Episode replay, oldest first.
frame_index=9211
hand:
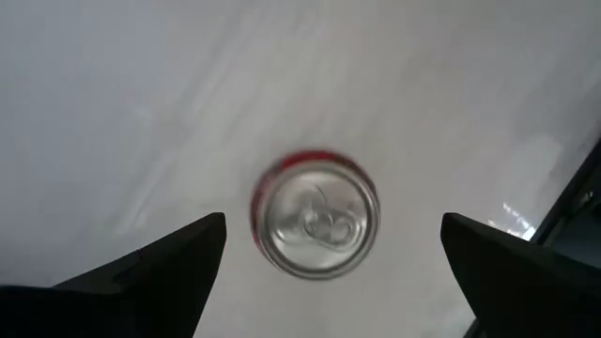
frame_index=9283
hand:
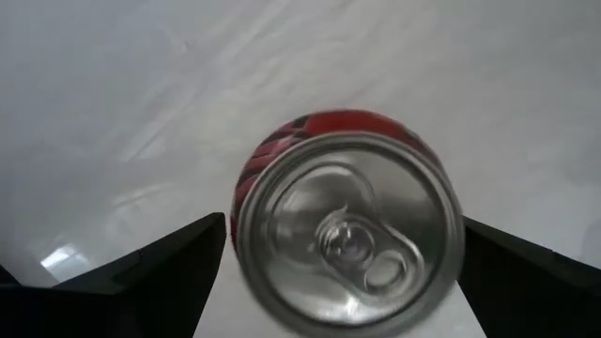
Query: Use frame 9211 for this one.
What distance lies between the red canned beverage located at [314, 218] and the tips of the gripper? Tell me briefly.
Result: The distance separating the red canned beverage located at [314, 218] from the fingertips is 0.153 m.
